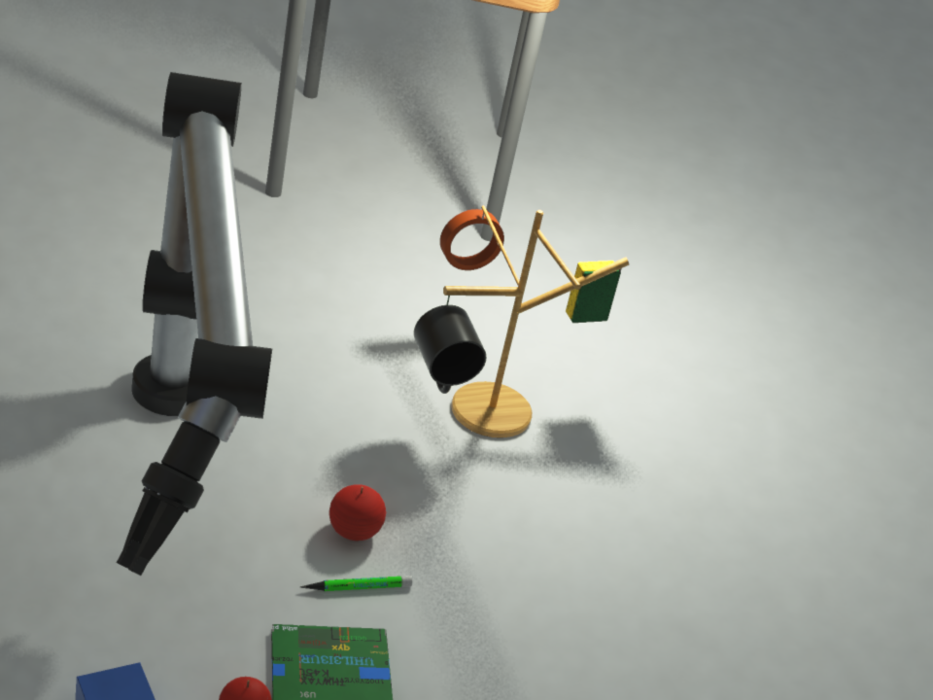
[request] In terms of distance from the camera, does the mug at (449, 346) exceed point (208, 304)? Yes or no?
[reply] yes
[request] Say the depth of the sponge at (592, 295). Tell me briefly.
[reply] The camera sees the sponge at (592, 295) at a depth of 233 centimetres.
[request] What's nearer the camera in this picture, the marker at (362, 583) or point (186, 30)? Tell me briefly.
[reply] Between the marker at (362, 583) and point (186, 30), the lens is nearest to the marker at (362, 583).
